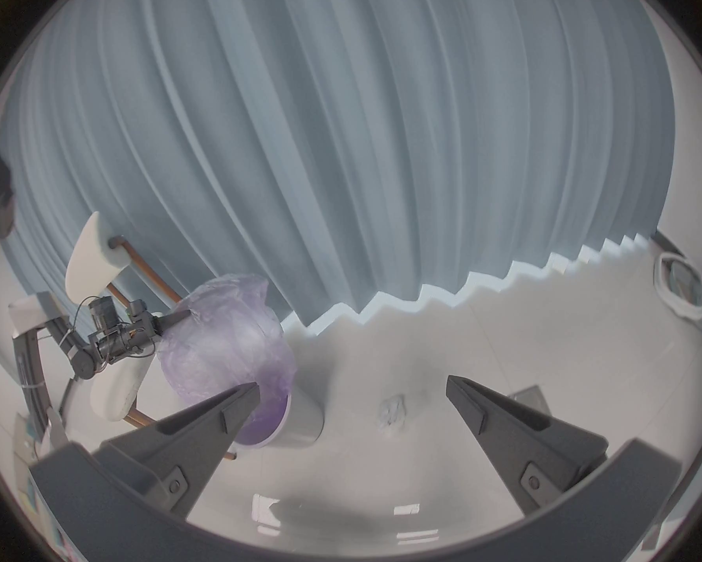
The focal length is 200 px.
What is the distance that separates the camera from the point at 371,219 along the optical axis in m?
0.606

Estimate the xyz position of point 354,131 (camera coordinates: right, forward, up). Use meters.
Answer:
(0.006, 0.431, 0.362)

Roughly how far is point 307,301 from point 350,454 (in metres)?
0.540

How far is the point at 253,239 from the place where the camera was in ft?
1.822

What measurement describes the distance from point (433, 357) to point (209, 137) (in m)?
0.891

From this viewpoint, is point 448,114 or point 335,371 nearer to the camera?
point 448,114

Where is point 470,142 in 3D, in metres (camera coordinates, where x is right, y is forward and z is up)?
(0.300, 0.411, 0.353)

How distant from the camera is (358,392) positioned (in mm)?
601

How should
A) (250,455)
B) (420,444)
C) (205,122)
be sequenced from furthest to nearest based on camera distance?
(250,455), (420,444), (205,122)

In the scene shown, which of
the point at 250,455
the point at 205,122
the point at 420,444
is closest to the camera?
the point at 205,122

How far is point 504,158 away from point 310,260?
695 mm

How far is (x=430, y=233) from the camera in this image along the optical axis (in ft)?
2.015

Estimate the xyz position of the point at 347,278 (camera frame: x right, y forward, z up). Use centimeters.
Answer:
(-1.2, 67.7, 0.7)

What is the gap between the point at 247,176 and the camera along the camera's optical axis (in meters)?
0.482

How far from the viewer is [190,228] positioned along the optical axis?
53.2 centimetres

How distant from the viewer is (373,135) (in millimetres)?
401

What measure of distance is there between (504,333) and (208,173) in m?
1.006

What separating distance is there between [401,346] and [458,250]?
0.370m

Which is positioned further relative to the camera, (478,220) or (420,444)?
(478,220)

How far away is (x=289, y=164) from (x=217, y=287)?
34.3cm

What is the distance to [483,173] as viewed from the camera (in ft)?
1.589

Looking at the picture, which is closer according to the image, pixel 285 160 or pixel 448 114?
pixel 448 114

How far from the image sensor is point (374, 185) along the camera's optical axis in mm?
512
